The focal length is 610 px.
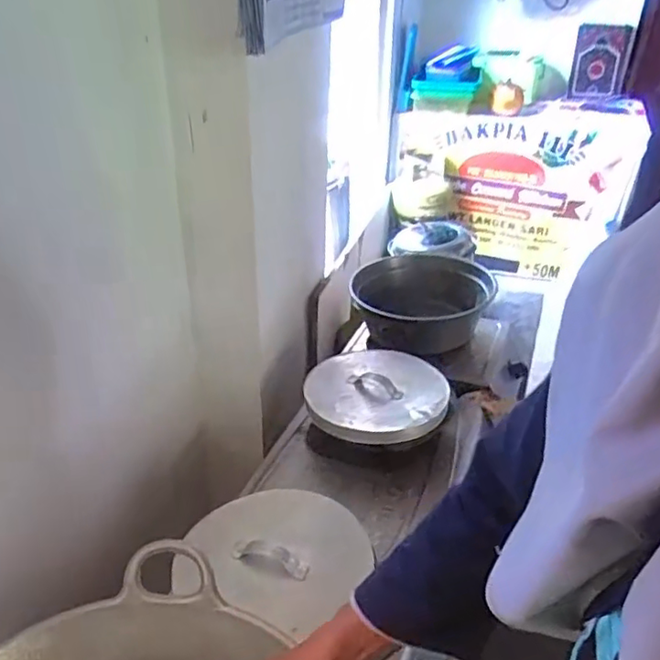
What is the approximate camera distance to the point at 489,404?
116.9cm

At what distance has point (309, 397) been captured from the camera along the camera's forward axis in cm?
105.1

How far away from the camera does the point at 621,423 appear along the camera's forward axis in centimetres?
21.6

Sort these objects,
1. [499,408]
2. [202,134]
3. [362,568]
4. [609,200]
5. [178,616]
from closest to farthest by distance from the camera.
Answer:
[178,616] → [362,568] → [202,134] → [499,408] → [609,200]

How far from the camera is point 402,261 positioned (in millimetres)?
1421

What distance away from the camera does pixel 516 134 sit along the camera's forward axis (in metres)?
2.35

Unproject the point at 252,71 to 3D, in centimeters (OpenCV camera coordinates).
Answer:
(-10.5, -34.3, 84.2)

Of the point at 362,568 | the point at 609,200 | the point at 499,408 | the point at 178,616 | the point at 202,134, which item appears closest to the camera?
the point at 178,616

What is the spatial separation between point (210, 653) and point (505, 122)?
2.22 metres

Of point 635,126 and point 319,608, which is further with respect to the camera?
point 635,126

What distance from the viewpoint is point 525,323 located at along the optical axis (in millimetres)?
1573

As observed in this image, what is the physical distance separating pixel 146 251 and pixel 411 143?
155.2 cm

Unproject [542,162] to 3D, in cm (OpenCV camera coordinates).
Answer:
(79.2, -62.1, 237.6)

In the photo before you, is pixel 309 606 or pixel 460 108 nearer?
pixel 309 606

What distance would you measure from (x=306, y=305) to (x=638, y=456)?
1.45 metres

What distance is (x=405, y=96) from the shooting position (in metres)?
2.39

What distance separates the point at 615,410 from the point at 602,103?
2672 mm

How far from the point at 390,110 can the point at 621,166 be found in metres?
0.87

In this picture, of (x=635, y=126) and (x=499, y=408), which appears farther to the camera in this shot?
(x=635, y=126)

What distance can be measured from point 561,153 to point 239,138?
1.67 meters

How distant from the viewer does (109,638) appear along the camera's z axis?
24.15 inches

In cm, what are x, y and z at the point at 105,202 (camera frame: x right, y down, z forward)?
(-36.6, -20.5, 99.6)

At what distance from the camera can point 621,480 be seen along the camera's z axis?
0.683ft
